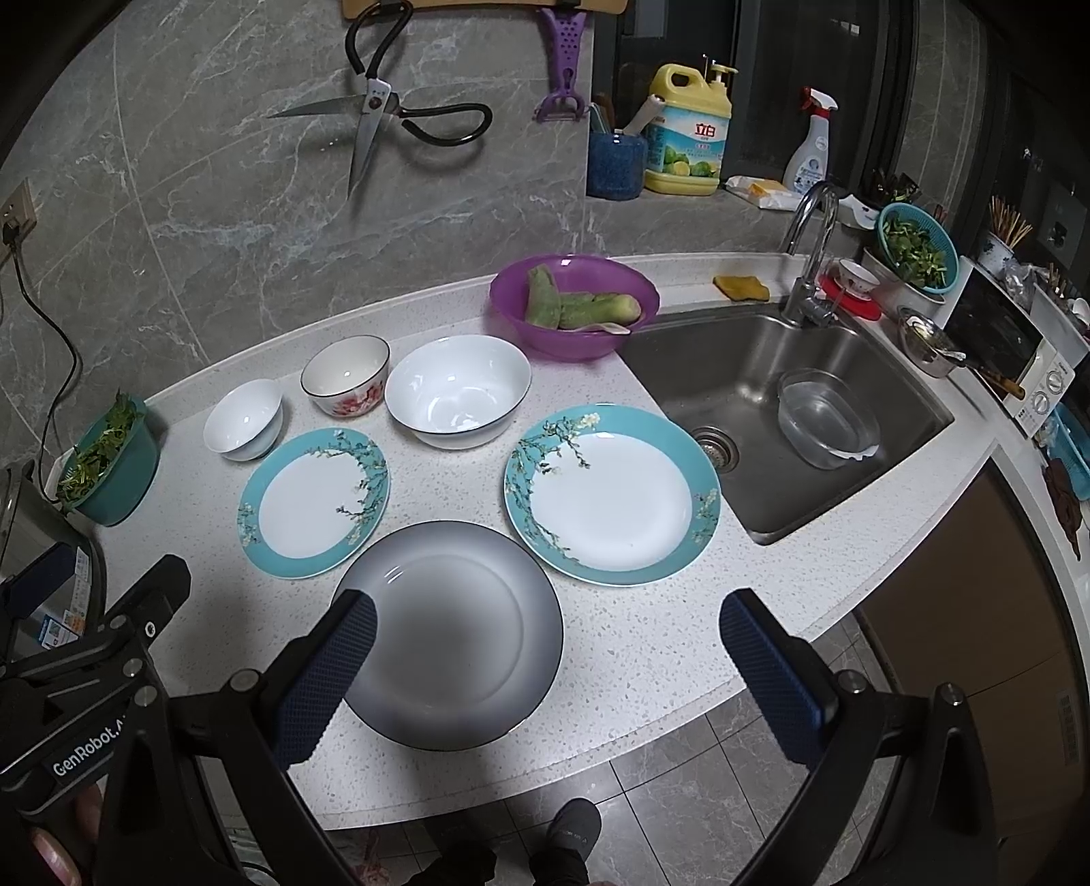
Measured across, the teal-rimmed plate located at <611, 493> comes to 22.6 cm.
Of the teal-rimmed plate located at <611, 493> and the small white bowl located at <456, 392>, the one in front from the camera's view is the teal-rimmed plate.
